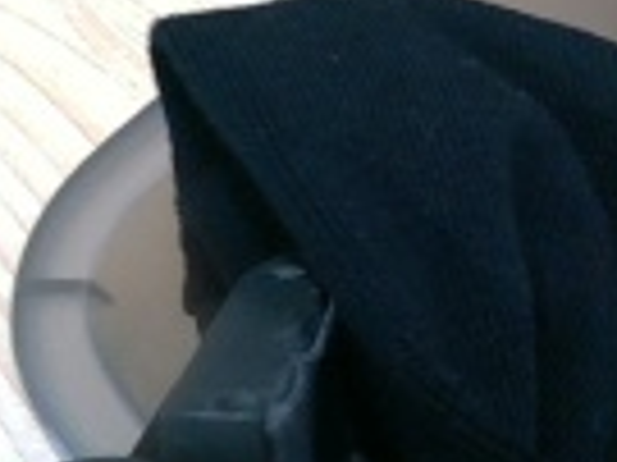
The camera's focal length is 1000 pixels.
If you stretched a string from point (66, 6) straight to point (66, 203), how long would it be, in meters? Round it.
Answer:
0.13 m
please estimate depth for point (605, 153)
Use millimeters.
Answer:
94 mm
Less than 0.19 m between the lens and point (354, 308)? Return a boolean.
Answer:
true
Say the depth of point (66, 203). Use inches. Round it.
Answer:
5 in
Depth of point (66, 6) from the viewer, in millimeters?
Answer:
244 mm
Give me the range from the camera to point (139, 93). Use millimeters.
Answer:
229 mm
